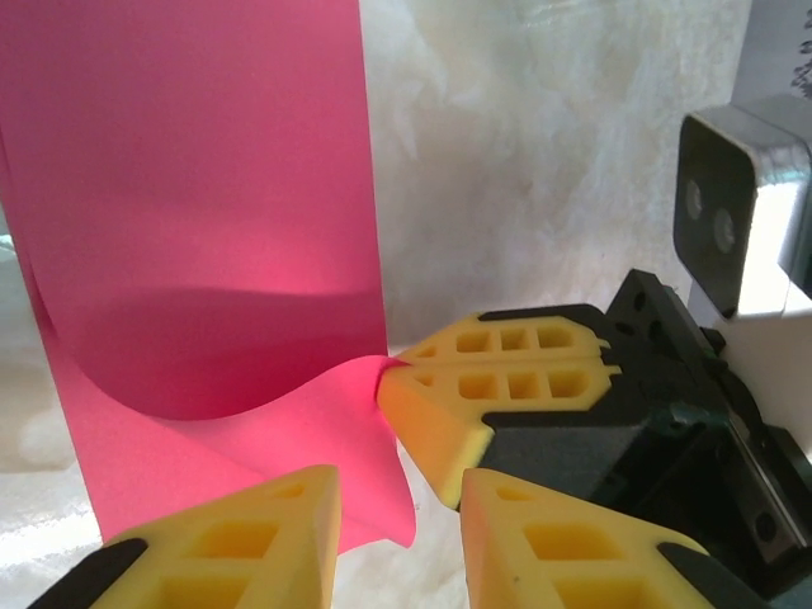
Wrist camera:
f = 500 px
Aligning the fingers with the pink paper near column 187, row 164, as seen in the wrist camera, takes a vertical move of 0.051 metres up.
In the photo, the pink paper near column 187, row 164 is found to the left of the gripper.
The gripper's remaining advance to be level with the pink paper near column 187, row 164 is 0.051 metres.
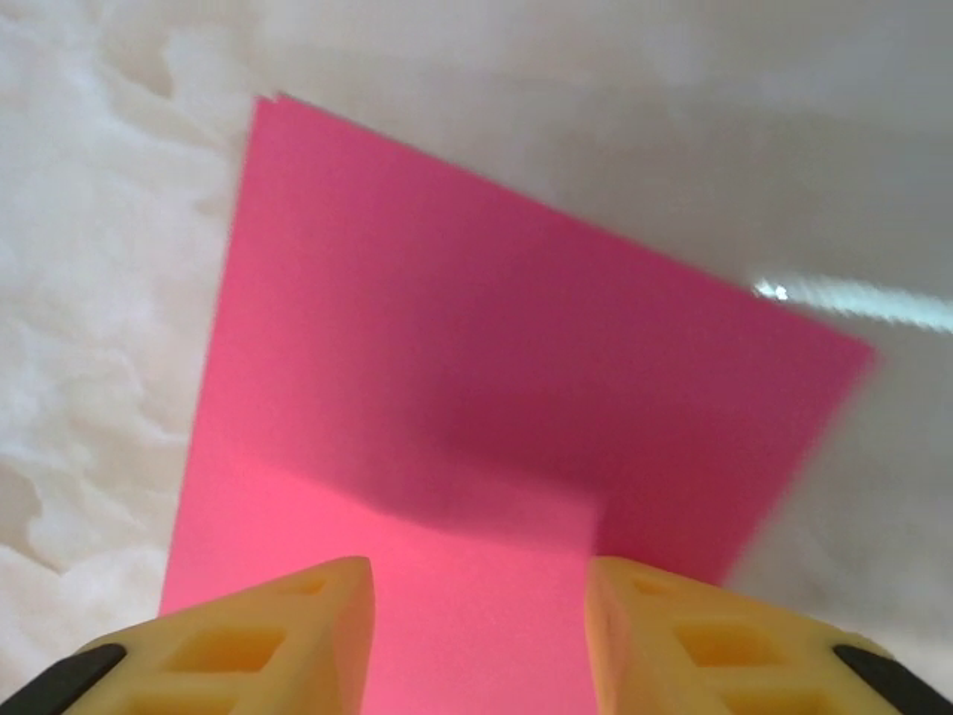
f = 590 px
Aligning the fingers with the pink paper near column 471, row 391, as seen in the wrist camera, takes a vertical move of 0.027 metres up.
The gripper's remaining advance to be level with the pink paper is 0.015 metres.
